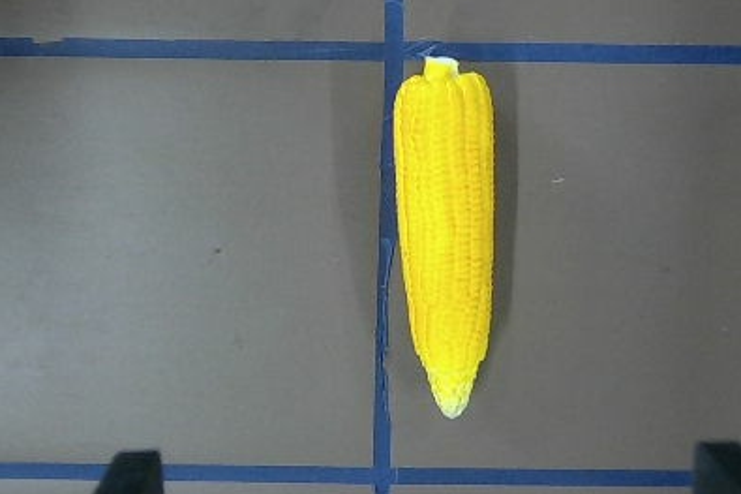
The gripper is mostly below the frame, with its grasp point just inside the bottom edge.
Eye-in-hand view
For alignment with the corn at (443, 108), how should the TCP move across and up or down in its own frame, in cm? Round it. Shift 3 centimetres to the right and 5 centimetres up.
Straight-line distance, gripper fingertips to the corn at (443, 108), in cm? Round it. My estimate: 27 centimetres.
